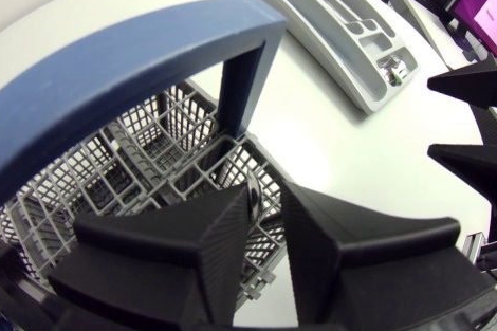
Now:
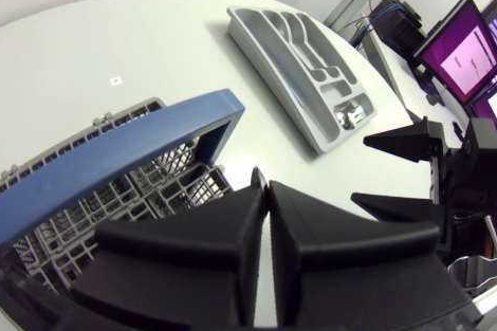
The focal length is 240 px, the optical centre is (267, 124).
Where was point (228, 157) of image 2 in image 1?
[262, 125]
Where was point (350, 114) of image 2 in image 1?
[394, 70]
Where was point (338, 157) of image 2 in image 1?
[387, 118]
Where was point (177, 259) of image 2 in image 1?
on the gripper
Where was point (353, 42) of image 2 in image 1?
[382, 0]
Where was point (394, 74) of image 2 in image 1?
[429, 30]
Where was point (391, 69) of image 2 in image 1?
[425, 24]
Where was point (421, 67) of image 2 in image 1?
[454, 22]
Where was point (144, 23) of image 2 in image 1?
out of view
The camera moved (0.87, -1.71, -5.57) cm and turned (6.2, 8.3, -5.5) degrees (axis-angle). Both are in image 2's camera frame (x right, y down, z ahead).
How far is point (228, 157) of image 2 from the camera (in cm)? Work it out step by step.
In image 1: (262, 125)
Lens distortion: small
With the camera's turn undone = (262, 125) rotated by (-6.2, -8.3, 5.5) degrees = (225, 149)
Parallax in y = 149 - 157 = -8 px, too small to triangulate
Depth by eye ≈ 34.6 cm
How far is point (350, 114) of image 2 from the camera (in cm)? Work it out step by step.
In image 1: (394, 70)
Lens distortion: too large to triangulate
Depth by eye ≈ 52.5 cm
